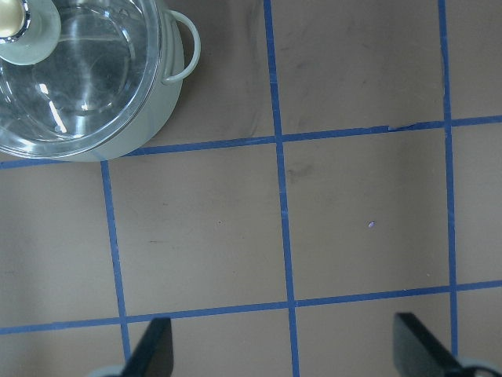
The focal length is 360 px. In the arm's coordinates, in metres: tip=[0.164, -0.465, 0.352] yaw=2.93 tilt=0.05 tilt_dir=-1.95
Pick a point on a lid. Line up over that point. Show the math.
Lid: at (79, 59)
Spot straight below the gripper: (260, 218)
Error right in the picture ≈ -0.214 m
Error up in the picture ≈ 0.204 m
Picture right, in the arm's axes = (cos(yaw), sin(yaw)) = (cos(2.93), sin(2.93)) = (-0.978, 0.210)
Picture up, in the arm's axes = (-sin(yaw), cos(yaw)) = (-0.210, -0.978)
Move = error right × picture right + error up × picture up = -0.214 × (-0.978, 0.210) + 0.204 × (-0.210, -0.978) = (0.166, -0.244) m
Goal = tip + move = (0.164, -0.465) + (0.166, -0.244) = (0.330, -0.709) m
Length of the move = √(0.166² + (-0.244)²) = 0.295 m
Lined up to begin with (within 0.02 m)? 0.295 ≥ 0.02, so no
